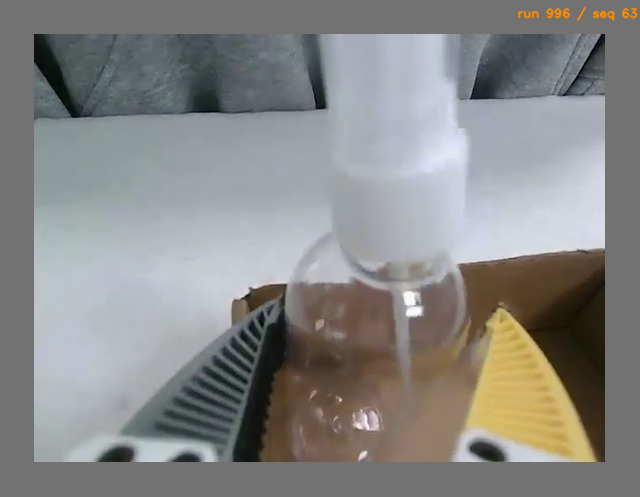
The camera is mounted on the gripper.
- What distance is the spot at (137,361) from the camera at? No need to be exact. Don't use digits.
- eighteen centimetres
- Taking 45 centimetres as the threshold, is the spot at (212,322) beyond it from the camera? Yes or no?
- no
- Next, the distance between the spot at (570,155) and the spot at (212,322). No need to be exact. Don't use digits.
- thirty centimetres
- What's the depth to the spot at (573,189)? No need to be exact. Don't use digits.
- twenty-nine centimetres
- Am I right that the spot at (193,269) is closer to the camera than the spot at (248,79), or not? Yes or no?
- yes
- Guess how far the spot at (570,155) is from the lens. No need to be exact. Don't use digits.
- thirty-two centimetres
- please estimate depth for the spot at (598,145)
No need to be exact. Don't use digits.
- thirty-four centimetres
